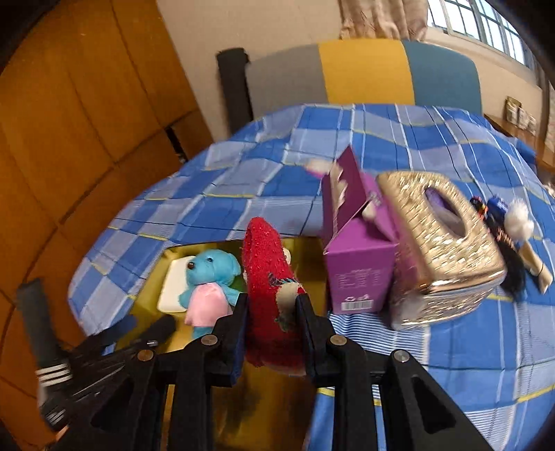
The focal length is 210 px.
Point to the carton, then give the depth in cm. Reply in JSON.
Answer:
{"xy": [361, 277], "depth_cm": 17.3}

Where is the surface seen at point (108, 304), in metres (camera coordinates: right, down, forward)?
(-0.372, 0.141, 0.364)

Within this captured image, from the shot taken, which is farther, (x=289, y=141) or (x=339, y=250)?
(x=289, y=141)

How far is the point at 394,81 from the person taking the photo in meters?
0.566

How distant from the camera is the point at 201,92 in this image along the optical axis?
111.4 centimetres

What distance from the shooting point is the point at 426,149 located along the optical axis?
0.450m

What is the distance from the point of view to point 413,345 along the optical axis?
0.177 meters

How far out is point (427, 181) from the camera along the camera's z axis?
0.195 meters

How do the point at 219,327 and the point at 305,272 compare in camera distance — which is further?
the point at 305,272

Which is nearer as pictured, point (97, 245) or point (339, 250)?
point (339, 250)

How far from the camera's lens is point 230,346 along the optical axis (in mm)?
74

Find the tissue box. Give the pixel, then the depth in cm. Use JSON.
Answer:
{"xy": [444, 257], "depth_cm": 13.4}

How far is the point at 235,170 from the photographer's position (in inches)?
22.88

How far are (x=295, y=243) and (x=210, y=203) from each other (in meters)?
0.298

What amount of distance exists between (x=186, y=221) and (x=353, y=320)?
0.414 m

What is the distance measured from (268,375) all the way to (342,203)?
0.639ft

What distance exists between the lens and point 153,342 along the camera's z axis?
143mm

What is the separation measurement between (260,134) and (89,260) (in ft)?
2.546

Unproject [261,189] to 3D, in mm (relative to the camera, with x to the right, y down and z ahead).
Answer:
(-24, -119, 469)
